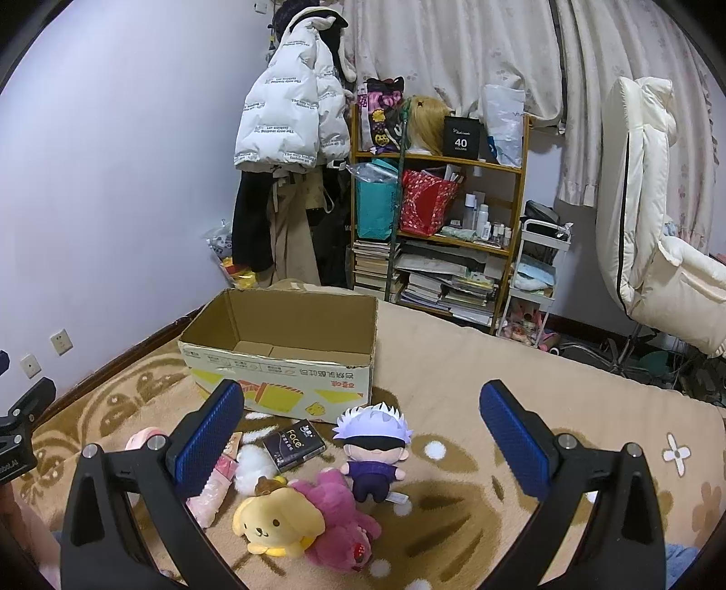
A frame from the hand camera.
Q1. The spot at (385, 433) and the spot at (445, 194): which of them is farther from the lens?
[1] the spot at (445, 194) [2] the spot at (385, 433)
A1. [1] the spot at (445, 194)

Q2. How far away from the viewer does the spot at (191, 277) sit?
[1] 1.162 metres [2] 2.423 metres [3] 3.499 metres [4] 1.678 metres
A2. [1] 1.162 metres

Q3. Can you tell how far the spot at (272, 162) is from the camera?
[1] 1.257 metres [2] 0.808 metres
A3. [2] 0.808 metres

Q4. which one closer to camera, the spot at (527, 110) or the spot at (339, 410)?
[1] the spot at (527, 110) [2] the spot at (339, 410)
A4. [2] the spot at (339, 410)

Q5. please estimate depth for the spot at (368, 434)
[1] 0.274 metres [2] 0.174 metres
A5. [1] 0.274 metres

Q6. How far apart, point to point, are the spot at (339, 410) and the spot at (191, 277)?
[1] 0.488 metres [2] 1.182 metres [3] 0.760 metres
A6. [2] 1.182 metres

